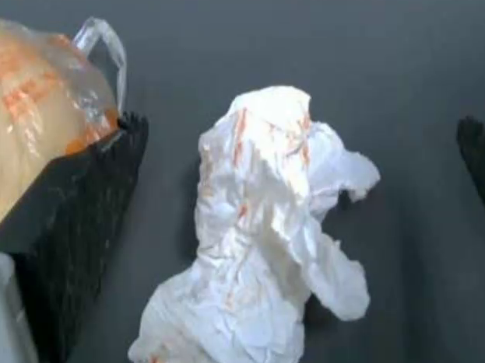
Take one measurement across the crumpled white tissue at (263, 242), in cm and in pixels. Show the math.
True span ~ 5.0 cm
Opposite edges: (195, 220), (365, 277)
Span in the image = sqrt((365 - 195)**2 + (277 - 220)**2) = 179 px
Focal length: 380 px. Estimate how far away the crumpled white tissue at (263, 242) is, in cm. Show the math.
Distance = focal length * true span / span in the image = 380 * 5.0 / 179 = 10.6 cm
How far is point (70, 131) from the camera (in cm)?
10.7
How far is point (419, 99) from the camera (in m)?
0.170
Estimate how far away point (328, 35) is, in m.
0.191
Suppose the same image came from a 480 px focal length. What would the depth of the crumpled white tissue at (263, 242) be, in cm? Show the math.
Distance = focal length * true span / span in the image = 480 * 5.0 / 179 = 13.4 cm
